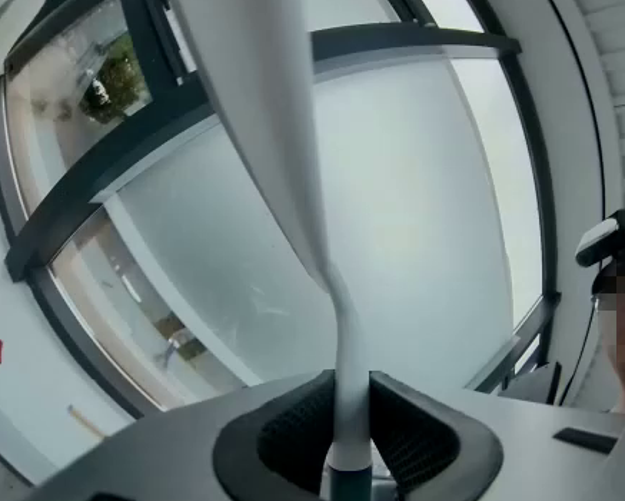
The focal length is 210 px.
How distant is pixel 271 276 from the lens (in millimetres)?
560

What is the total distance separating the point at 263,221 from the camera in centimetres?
54.0

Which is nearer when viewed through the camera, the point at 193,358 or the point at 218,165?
the point at 218,165

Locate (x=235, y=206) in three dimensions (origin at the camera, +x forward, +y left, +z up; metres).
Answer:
(0.522, 0.188, 0.106)

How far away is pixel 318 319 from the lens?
1.972 feet

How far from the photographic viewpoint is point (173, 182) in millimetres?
483

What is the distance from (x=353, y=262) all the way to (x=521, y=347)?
132.7cm

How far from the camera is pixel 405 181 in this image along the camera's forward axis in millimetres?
625

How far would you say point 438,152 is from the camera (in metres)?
0.637

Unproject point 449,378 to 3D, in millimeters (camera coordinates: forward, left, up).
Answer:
(839, -679, -653)

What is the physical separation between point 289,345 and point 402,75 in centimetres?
92.6

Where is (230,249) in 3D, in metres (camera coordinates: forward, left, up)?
(0.534, 0.203, 0.003)

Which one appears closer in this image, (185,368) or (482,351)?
(185,368)

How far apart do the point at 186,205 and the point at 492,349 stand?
1561 millimetres

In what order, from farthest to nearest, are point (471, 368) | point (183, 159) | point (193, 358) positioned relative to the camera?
point (471, 368) > point (193, 358) > point (183, 159)

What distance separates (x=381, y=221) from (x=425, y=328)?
474 millimetres

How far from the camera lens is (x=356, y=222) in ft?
1.992

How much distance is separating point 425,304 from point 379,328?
20.7 centimetres

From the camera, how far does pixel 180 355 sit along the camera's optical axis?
638mm

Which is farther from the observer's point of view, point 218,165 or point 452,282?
point 452,282

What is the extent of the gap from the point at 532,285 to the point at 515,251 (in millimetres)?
413

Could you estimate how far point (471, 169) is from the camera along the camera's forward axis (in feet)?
2.228

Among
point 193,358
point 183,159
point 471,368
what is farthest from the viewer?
point 471,368
